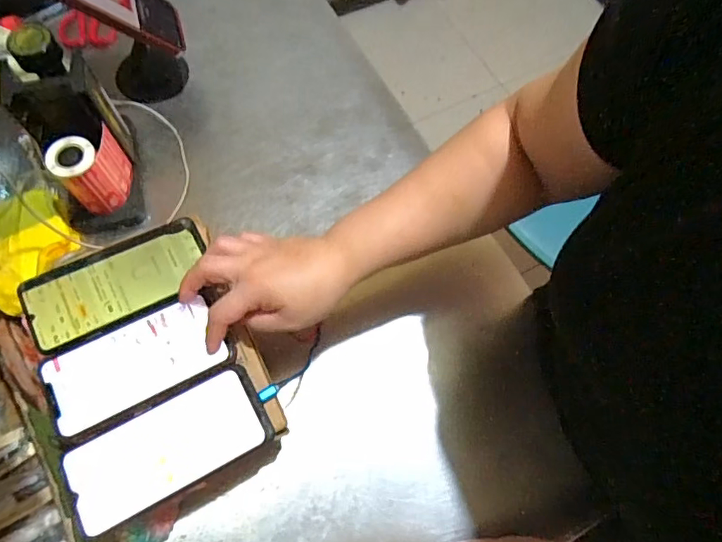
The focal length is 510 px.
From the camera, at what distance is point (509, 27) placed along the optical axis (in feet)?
5.87

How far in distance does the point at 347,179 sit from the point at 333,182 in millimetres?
18

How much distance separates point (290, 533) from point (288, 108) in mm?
505

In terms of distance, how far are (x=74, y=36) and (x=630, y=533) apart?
34.11 inches

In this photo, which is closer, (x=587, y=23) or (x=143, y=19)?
(x=143, y=19)

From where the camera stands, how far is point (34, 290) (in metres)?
0.46

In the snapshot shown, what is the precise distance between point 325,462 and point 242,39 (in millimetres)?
563

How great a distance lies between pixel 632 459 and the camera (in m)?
0.49

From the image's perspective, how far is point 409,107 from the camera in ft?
5.34

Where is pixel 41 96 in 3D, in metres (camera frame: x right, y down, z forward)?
(-0.312, -0.171, 0.499)

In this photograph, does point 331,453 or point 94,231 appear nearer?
point 331,453

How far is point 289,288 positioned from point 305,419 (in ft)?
0.61

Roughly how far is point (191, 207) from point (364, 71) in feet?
1.01

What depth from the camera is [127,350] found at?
0.45m

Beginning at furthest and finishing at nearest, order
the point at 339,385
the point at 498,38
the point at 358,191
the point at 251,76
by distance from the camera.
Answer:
the point at 498,38 > the point at 251,76 > the point at 358,191 > the point at 339,385

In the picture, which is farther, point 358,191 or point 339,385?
point 358,191

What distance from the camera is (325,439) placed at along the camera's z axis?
0.53 m

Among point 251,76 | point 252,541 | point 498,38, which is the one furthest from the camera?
point 498,38

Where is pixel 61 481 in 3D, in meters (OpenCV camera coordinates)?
(-0.239, 0.167, 0.407)

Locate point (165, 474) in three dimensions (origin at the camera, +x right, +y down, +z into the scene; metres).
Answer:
(-0.159, 0.165, 0.415)

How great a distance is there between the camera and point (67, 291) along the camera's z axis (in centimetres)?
46.4

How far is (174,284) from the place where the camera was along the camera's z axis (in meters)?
0.48

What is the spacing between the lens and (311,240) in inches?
17.42
